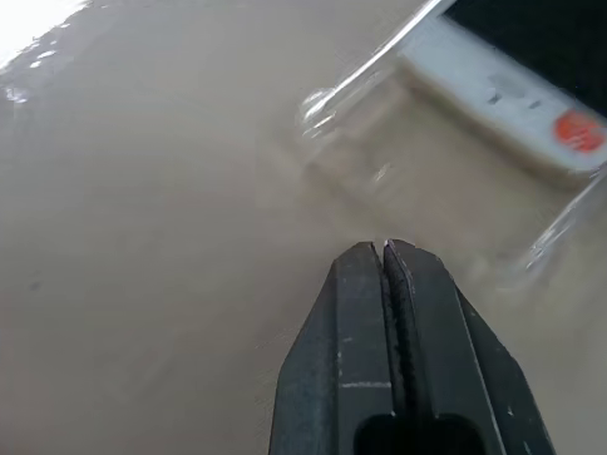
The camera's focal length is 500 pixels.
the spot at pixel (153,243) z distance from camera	101 millimeters
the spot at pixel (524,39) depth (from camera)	113 millimeters
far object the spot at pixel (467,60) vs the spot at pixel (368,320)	the spot at pixel (467,60)
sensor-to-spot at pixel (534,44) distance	112 millimeters
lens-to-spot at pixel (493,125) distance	106 millimeters
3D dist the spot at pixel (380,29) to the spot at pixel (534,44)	37 millimeters
